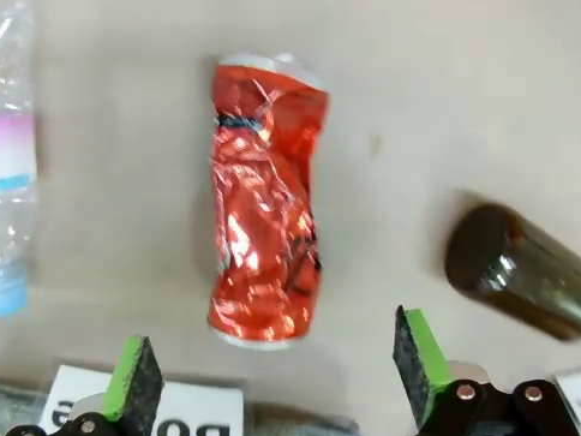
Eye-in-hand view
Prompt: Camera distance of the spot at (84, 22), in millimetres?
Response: 188

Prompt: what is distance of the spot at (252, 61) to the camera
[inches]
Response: 6.5

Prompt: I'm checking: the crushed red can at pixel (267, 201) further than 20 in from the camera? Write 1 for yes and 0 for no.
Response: 0

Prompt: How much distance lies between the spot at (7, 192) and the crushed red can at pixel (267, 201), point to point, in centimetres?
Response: 11.5

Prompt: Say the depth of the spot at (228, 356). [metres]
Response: 0.238

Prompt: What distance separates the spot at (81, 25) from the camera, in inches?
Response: 7.4

